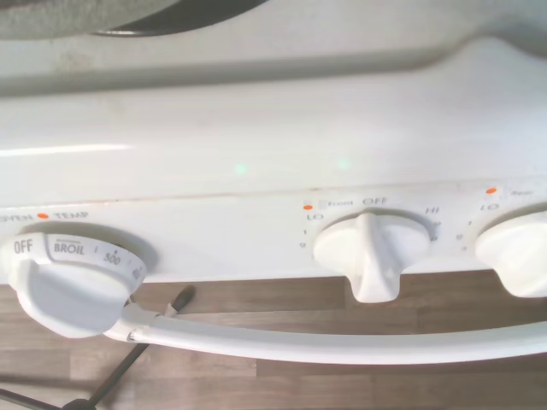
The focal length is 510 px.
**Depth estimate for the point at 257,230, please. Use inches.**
It's roughly 8.6 inches from the lens.

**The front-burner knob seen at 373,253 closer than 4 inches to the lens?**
No.

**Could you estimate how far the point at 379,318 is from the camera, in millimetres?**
Looks like 1089 millimetres.

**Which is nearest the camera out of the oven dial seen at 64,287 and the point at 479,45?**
The point at 479,45.

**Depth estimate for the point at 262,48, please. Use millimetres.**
About 182 millimetres.

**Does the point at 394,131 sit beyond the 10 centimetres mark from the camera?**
Yes.

